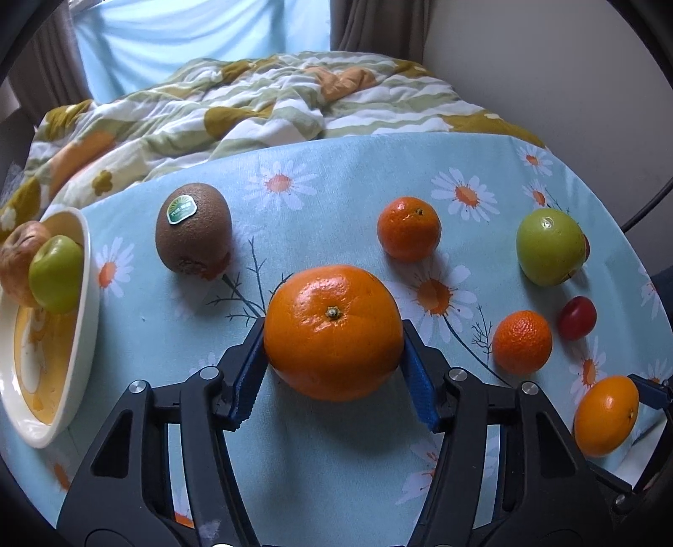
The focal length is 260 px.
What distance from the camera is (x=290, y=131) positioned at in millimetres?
419

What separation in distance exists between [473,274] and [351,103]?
630 mm

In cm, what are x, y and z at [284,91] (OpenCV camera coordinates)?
(-11.9, -40.0, 52.3)

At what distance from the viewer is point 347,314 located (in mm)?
87

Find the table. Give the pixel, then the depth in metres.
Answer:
(336, 177), 0.186 metres

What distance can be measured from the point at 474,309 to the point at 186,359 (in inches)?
6.55

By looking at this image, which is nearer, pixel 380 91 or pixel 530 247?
pixel 530 247

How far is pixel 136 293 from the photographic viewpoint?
0.13 metres

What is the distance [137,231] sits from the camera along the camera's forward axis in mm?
157

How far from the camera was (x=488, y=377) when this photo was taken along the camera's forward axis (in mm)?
115

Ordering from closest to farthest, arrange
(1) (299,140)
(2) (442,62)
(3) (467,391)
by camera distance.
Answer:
(3) (467,391) → (1) (299,140) → (2) (442,62)

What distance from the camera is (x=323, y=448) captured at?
9.8 centimetres

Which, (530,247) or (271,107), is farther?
(271,107)

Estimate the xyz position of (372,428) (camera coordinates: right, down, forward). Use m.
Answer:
(0.018, 0.082, 0.104)

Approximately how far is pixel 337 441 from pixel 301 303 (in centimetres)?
7.2

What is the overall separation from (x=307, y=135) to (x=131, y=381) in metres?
0.48

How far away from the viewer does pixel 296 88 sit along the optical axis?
52.6 cm

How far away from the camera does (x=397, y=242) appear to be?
13.5 centimetres

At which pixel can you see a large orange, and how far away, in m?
(332, 332), 0.084 m
